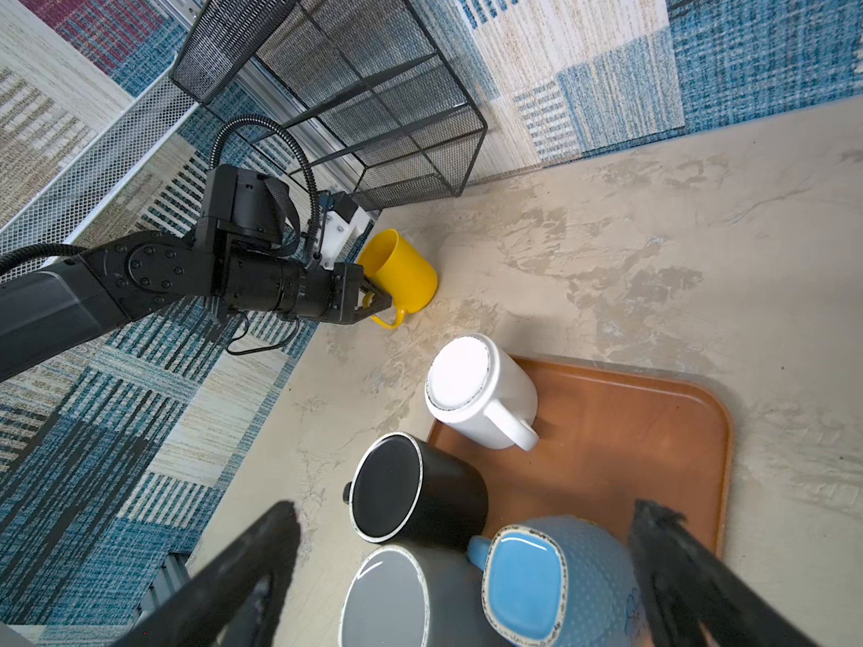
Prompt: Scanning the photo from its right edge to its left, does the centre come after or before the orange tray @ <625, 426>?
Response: After.

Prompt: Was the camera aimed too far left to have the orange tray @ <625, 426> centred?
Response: Yes.

